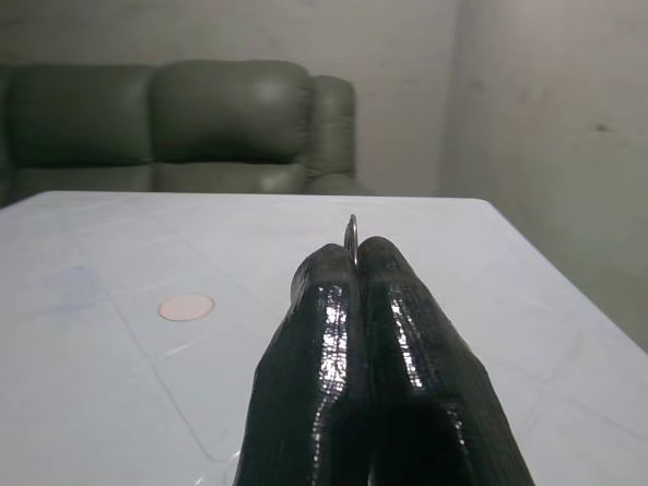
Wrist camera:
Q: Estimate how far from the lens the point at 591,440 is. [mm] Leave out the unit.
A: 266
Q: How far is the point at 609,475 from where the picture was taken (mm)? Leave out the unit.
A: 242
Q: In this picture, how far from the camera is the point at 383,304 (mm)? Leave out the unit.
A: 71
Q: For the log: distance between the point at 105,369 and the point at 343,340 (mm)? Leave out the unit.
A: 308
